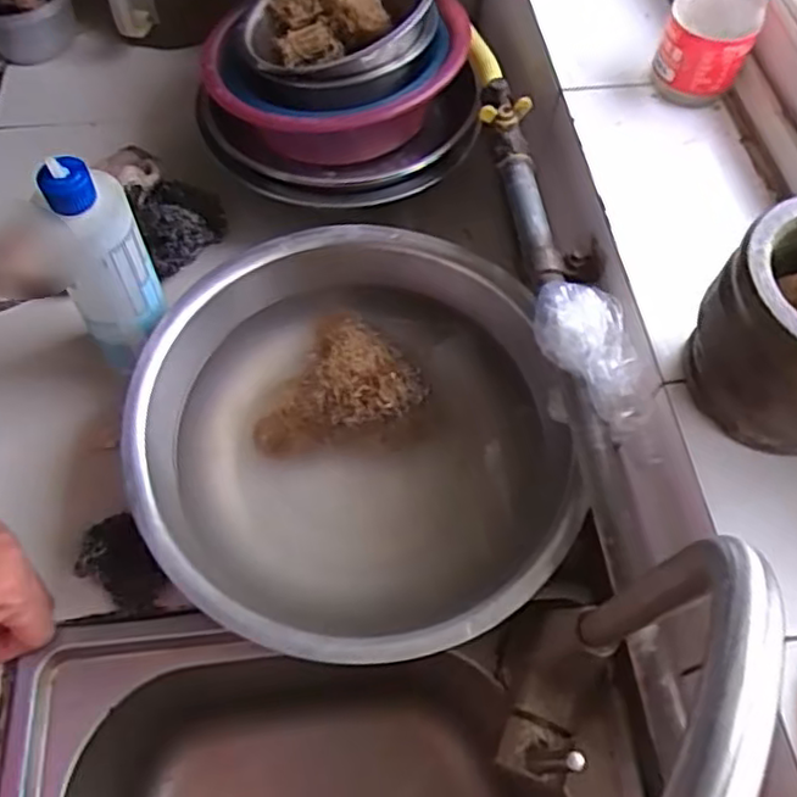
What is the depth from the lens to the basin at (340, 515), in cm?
56.7
